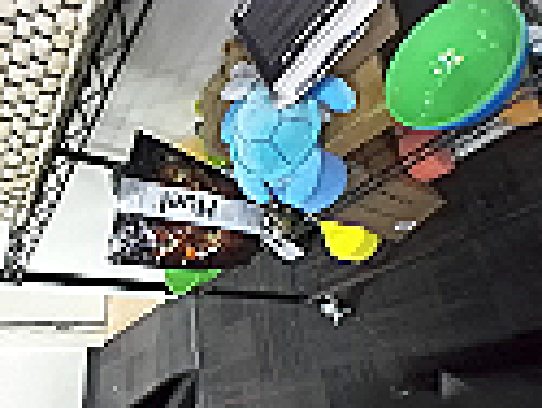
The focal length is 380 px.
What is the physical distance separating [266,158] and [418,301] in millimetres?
786

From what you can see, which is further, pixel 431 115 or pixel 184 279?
pixel 184 279

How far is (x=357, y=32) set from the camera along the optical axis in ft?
1.527

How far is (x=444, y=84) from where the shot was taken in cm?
51.1

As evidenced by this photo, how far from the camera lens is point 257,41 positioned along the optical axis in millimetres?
554

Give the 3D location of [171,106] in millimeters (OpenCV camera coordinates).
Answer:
(-240, -235, 903)

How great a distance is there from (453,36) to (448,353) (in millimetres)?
857

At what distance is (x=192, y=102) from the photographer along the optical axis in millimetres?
900

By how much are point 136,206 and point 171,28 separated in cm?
34.9

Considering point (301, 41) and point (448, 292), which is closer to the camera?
point (301, 41)

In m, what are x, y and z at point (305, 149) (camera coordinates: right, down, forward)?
(0.051, -0.081, 0.567)

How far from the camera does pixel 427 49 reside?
19.70 inches

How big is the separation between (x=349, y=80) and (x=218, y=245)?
1.272 ft

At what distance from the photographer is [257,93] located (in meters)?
0.565

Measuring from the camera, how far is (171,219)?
0.710m

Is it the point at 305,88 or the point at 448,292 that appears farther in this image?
the point at 448,292

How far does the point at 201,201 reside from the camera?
741 mm
